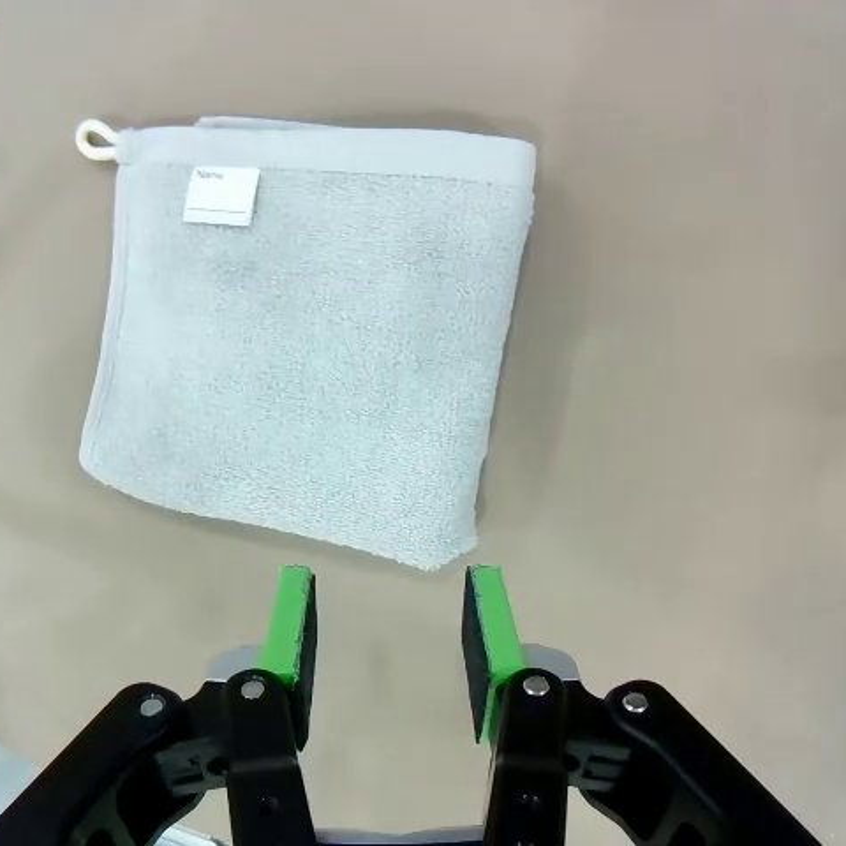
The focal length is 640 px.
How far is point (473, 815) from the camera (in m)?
0.344
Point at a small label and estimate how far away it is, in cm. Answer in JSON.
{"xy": [222, 192], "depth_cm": 25.8}
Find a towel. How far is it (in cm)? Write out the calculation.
Location: (296, 374)
Edge pixels: (282, 529), (308, 126)
Size in pixels = √((308 − 282)² + (529 − 126)²) = 404 px
Real size ≈ 17.6 cm
Depth = focal length × real size / size in pixels = 640 × 17.6 / 404 = 27.9 cm
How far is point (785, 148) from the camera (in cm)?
22.8
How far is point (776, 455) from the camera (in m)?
0.263
